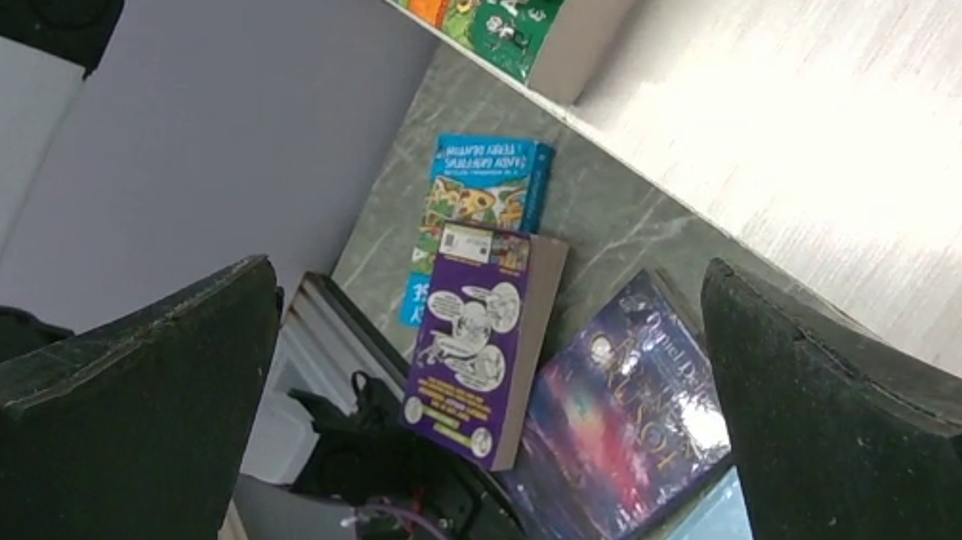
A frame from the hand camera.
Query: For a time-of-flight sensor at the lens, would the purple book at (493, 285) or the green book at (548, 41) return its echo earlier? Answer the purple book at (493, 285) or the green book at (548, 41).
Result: the green book
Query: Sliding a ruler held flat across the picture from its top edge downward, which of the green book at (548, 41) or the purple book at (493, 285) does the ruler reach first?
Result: the green book
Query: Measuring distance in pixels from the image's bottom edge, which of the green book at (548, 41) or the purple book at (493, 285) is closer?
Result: the purple book
